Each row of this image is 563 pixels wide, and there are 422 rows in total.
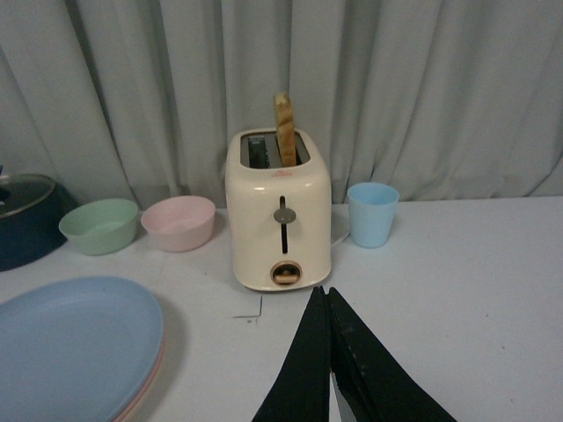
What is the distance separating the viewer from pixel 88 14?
473 mm

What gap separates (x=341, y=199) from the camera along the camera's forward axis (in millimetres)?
650

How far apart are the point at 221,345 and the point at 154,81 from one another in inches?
15.09

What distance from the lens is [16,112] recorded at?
53.8 centimetres

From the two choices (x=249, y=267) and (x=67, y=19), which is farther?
(x=67, y=19)

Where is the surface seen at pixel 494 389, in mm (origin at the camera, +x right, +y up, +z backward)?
(209, -172, -341)

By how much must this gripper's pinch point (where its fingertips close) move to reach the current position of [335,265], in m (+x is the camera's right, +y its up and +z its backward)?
(0.070, -0.051, -0.410)

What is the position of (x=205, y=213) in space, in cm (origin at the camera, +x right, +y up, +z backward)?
(-13.1, 0.4, -60.2)

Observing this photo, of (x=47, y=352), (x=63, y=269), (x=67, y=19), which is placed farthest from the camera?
(x=63, y=269)

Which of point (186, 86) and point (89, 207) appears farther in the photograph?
point (89, 207)

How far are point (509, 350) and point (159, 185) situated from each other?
562 mm

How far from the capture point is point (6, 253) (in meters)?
0.514

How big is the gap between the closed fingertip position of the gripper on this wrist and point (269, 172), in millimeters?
320

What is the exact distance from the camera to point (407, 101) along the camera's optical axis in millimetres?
542

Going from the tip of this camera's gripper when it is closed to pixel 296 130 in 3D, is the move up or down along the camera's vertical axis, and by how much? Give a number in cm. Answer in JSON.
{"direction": "up", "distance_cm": 15.3}

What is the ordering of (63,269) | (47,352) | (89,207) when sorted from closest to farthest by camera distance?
1. (47,352)
2. (63,269)
3. (89,207)

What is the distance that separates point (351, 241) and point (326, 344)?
1.626 feet

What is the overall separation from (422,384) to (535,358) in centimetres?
13.1

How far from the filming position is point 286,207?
0.396 m

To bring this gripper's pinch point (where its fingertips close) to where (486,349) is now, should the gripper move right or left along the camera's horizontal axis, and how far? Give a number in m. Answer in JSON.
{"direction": "right", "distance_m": 0.217}

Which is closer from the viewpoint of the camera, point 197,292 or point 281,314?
point 281,314

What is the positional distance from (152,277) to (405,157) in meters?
0.456

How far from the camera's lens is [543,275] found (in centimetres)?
47.7

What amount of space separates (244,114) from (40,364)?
1.357ft

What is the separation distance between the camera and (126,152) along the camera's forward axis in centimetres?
57.9

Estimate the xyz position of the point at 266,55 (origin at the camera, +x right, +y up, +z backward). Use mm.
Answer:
(-23, 230, -503)

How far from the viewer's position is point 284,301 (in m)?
0.449
